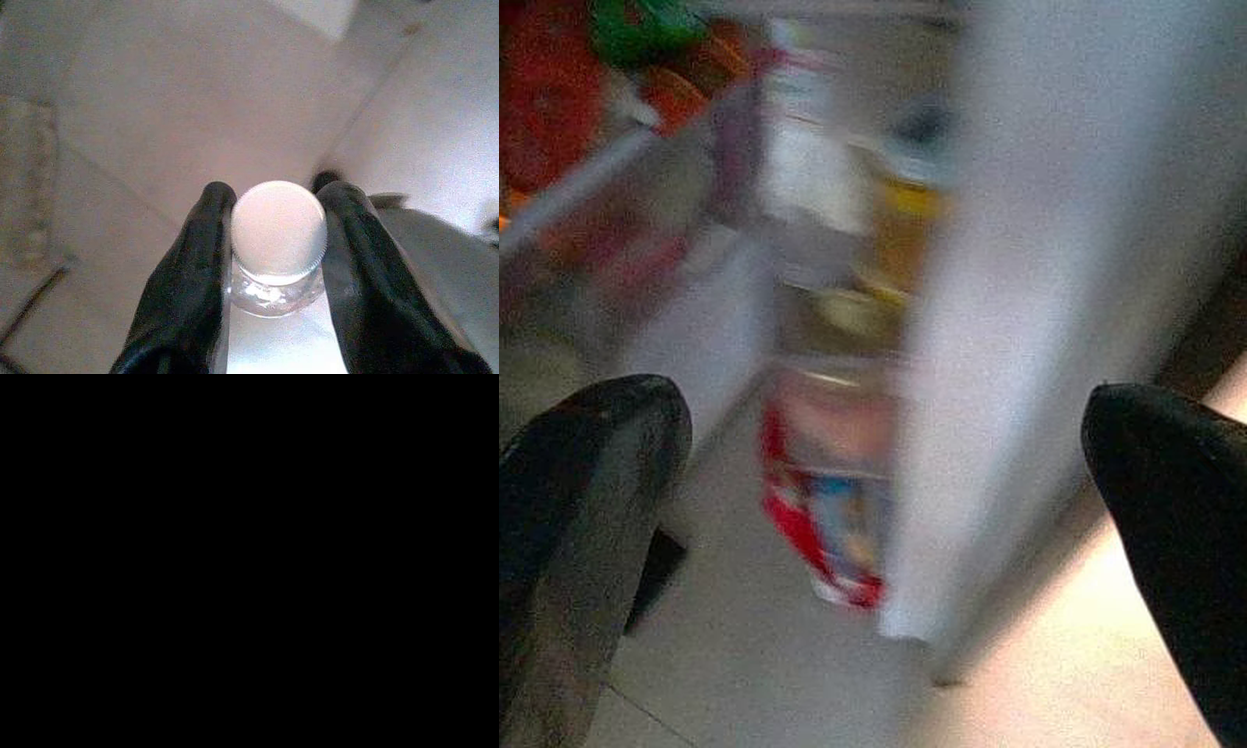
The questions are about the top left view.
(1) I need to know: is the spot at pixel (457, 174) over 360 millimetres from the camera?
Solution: yes
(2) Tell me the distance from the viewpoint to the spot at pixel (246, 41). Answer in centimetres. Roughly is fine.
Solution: It's roughly 62 centimetres from the lens.
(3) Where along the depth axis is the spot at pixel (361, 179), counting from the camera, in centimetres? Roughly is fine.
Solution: Around 61 centimetres.
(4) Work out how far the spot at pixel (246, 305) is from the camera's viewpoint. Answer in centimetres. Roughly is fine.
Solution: It's roughly 10 centimetres from the lens.
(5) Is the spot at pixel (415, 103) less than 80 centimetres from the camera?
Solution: yes
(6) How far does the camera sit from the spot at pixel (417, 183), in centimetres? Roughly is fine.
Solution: I'd say 59 centimetres.
